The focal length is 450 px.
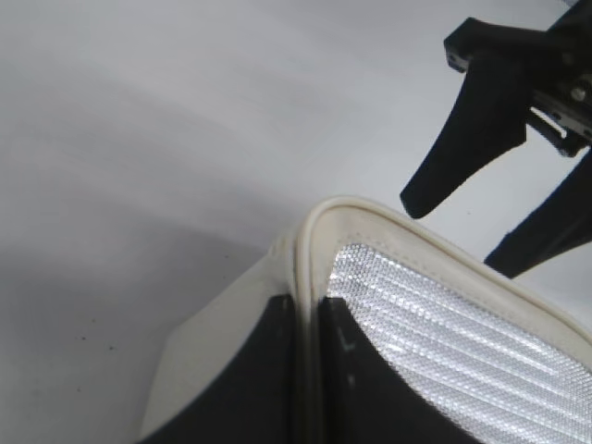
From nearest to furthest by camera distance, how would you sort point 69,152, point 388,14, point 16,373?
point 16,373 < point 69,152 < point 388,14

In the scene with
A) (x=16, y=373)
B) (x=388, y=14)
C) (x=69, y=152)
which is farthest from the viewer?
(x=388, y=14)

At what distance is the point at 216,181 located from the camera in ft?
0.968

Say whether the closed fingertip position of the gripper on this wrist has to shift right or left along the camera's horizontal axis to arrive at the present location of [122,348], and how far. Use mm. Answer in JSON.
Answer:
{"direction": "left", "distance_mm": 90}

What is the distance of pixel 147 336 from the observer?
0.775 ft

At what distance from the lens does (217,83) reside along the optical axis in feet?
1.098

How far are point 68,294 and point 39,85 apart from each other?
0.135m

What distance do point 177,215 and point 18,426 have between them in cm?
12.8

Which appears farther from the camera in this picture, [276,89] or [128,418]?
[276,89]

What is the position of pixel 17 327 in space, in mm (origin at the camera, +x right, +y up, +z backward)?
(-132, -57, -217)

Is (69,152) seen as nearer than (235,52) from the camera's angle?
Yes

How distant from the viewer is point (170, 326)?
24.3cm

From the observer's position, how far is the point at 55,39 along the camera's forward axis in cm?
30.1

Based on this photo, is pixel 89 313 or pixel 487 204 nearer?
pixel 89 313

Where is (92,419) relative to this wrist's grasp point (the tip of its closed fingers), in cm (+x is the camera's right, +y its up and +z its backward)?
(-9.6, -6.2, -9.1)

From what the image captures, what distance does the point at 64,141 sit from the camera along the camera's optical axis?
270 millimetres

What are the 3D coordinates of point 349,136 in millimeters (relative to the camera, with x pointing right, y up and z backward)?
(42, 56, -359)

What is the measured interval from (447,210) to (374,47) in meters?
0.170

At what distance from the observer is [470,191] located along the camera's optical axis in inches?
14.93

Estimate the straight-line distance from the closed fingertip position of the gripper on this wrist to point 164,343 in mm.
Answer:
142

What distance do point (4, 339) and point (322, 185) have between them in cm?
20.6

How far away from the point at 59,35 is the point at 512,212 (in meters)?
0.367

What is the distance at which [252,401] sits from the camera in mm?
72

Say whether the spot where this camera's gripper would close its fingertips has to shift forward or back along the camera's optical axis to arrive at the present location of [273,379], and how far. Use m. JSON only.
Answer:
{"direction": "back", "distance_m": 0.040}

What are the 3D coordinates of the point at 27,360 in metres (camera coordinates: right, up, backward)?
(-0.125, -0.071, -0.213)

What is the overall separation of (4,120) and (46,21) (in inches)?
3.33

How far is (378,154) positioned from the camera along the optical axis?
362mm
